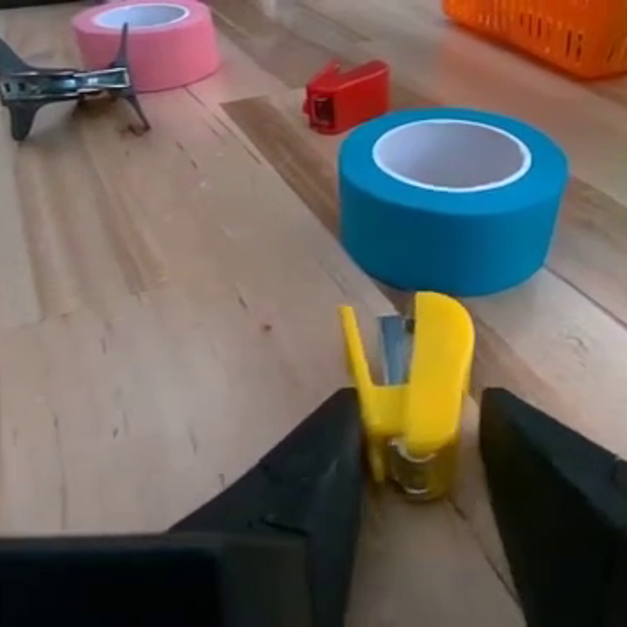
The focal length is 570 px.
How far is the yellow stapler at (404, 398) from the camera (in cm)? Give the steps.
Physical size ≈ 1.8 cm
Opposite edges: (362, 405), (467, 389)
Size in pixels = √((467 − 362)² + (405 − 389)²) = 106 px
Distance = focal length × physical size / size in pixels = 570 × 1.8 / 106 = 9.7 cm
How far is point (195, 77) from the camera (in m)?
0.231
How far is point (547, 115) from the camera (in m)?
0.206
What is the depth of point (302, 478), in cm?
6.9
